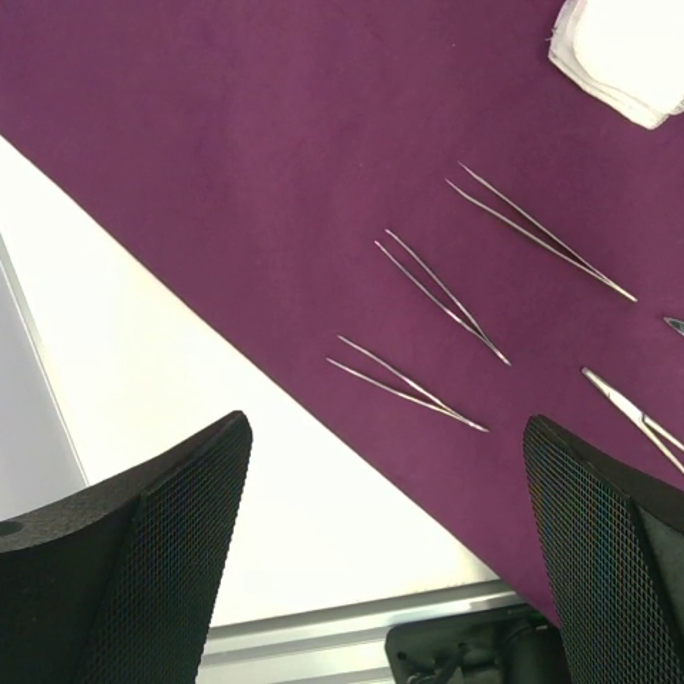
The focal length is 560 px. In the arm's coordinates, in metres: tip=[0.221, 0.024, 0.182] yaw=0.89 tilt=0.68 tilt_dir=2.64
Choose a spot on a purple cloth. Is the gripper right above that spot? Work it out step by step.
Purple cloth: pixel (245, 141)
Going straight down, the gripper lands at: (431, 326)
Error right in the image ≈ -0.105 m
Error up in the image ≈ 0.101 m
Image right, in the arm's axes = (cos(yaw), sin(yaw)) = (cos(0.89), sin(0.89)) = (0.629, 0.777)
Image up, in the arm's axes = (-sin(yaw), cos(yaw)) = (-0.777, 0.629)
Move = error right × image right + error up × image up = -0.105 × (0.629, 0.777) + 0.101 × (-0.777, 0.629) = (-0.145, -0.018) m
Goal = tip + move = (0.221, 0.024) + (-0.145, -0.018) = (0.076, 0.006) m
Distance to move = √((-0.145)² + (-0.018)²) = 0.146 m
Lined up (within 0.02 m)? 0.146 ≥ 0.02, so no
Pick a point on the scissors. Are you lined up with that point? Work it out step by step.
Scissors: pixel (651, 428)
Going straight down, the gripper lands at: (431, 326)
Error right in the image ≈ 0.127 m
Error up in the image ≈ -0.055 m
Image right, in the arm's axes = (cos(yaw), sin(yaw)) = (cos(0.89), sin(0.89)) = (0.629, 0.777)
Image up, in the arm's axes = (-sin(yaw), cos(yaw)) = (-0.777, 0.629)
Move = error right × image right + error up × image up = 0.127 × (0.629, 0.777) + (-0.055) × (-0.777, 0.629) = (0.123, 0.064) m
Goal = tip + move = (0.221, 0.024) + (0.123, 0.064) = (0.344, 0.088) m
Distance to move = √(0.123² + 0.064²) = 0.139 m
Lined up (within 0.02 m)? 0.139 ≥ 0.02, so no
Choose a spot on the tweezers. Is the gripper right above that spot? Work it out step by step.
Tweezers: pixel (435, 405)
Going straight down, the gripper lands at: (431, 326)
Error right in the image ≈ 0.004 m
Error up in the image ≈ -0.047 m
Image right, in the arm's axes = (cos(yaw), sin(yaw)) = (cos(0.89), sin(0.89)) = (0.629, 0.777)
Image up, in the arm's axes = (-sin(yaw), cos(yaw)) = (-0.777, 0.629)
Move = error right × image right + error up × image up = 0.004 × (0.629, 0.777) + (-0.047) × (-0.777, 0.629) = (0.039, -0.026) m
Goal = tip + move = (0.221, 0.024) + (0.039, -0.026) = (0.260, -0.002) m
Distance to move = √(0.039² + (-0.026)²) = 0.047 m
Lined up (within 0.02 m)? 0.047 ≥ 0.02, so no
